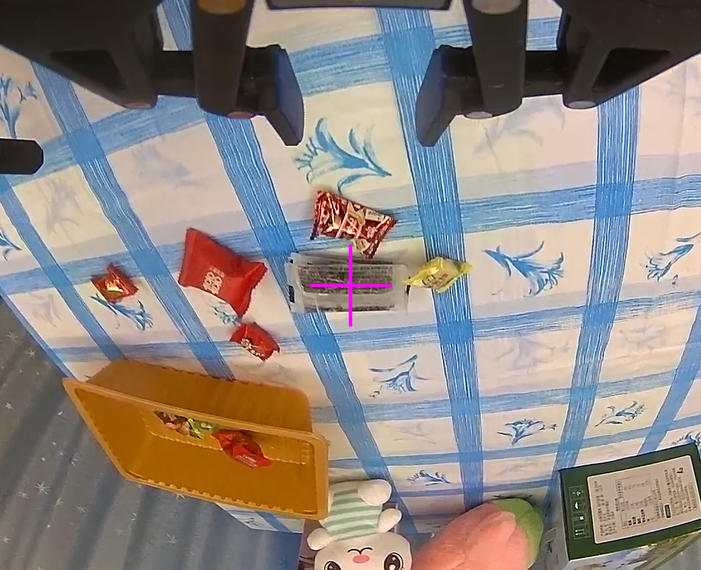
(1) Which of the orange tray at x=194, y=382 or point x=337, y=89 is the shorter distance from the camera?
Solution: point x=337, y=89
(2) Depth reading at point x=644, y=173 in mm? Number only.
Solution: 259
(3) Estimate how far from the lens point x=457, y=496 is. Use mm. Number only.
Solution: 607
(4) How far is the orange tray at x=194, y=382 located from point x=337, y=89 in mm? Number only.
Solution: 323
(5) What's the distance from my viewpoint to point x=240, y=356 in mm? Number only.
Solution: 433
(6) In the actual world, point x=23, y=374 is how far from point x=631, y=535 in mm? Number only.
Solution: 1424
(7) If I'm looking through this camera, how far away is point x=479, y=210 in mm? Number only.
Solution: 298
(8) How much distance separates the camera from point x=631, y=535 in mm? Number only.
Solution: 436
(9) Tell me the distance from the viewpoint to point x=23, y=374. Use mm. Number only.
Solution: 1084
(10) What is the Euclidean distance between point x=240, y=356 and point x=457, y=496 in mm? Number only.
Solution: 387
